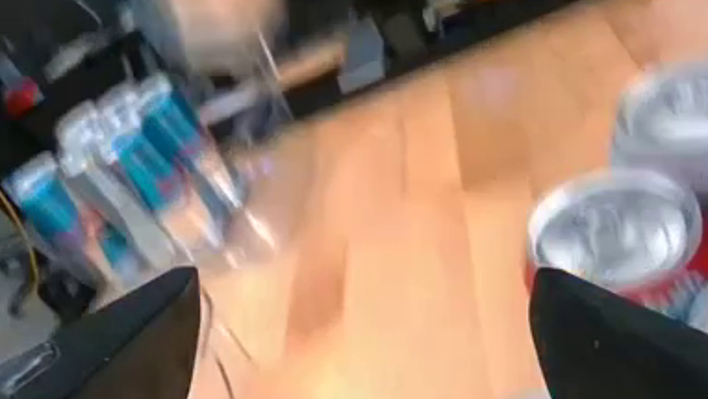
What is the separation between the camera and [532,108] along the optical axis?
0.49 m

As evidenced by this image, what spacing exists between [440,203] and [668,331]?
0.38 meters

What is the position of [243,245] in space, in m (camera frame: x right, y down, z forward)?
(-0.100, 0.042, 0.533)

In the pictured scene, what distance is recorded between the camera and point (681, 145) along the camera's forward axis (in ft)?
0.74

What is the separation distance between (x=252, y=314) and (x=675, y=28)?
394mm

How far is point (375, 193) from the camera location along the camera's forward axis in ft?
1.66

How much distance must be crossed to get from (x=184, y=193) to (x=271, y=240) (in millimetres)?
88

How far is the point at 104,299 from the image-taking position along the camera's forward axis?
589 millimetres

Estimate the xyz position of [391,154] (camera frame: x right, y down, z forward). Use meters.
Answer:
(0.032, -0.039, 0.537)

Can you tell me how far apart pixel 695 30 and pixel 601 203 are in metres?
0.33

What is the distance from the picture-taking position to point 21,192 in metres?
0.52

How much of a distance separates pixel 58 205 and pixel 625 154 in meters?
0.47

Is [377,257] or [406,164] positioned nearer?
[377,257]

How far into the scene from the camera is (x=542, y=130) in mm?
467

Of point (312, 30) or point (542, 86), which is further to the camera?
point (312, 30)

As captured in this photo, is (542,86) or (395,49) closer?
(542,86)

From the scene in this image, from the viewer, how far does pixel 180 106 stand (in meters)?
0.53

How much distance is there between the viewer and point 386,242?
0.46 m

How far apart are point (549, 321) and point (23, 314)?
3.03m

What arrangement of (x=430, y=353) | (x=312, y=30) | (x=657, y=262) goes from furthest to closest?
(x=312, y=30)
(x=430, y=353)
(x=657, y=262)

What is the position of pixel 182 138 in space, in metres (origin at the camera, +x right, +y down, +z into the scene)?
(-0.154, -0.055, 0.525)

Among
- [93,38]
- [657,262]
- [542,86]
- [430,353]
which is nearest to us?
[657,262]

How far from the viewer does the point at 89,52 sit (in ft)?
6.75
